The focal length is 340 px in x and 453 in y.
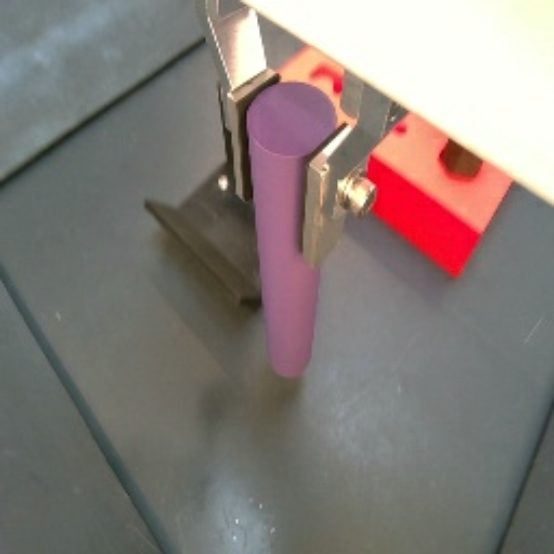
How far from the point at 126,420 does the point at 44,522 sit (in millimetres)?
72

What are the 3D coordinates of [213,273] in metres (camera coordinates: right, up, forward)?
(-0.045, 0.002, 0.264)

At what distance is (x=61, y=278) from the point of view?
312mm

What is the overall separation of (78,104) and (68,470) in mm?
324

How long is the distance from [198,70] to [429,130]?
301 millimetres

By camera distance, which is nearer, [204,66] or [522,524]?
[522,524]

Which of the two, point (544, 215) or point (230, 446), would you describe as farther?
point (544, 215)

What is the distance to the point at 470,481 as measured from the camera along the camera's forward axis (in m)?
0.229

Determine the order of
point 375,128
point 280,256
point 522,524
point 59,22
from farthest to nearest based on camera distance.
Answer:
point 59,22 > point 522,524 > point 280,256 > point 375,128

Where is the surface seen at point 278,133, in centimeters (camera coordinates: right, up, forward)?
(0.3, 3.7, 11.6)

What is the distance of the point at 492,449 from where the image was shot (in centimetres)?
23.7

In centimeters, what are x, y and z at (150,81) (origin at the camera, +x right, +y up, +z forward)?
(-15.9, 19.4, 44.2)

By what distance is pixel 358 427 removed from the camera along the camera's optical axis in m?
0.247

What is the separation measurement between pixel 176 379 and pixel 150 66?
1.079 ft

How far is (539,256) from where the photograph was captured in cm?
30.6

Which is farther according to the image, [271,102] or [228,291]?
[228,291]

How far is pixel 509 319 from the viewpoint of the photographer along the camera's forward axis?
0.280 metres

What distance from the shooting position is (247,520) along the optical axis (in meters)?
0.223

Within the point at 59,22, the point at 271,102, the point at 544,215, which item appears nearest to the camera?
the point at 271,102

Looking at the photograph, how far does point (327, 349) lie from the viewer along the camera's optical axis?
0.274 meters

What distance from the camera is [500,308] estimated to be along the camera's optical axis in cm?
28.4

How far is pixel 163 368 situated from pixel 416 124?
0.278m
